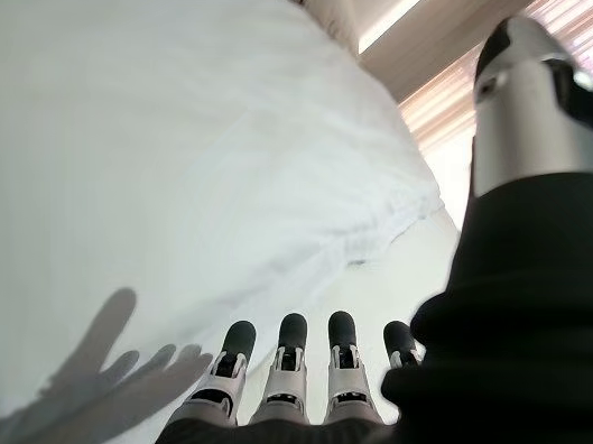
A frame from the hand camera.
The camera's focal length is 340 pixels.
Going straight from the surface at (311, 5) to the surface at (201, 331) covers one hundred forty centimetres.
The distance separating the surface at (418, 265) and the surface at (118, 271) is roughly thirty-nine centimetres.
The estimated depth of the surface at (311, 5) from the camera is one hundred thirty-three centimetres.
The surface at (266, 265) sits thirty-one centimetres from the camera.
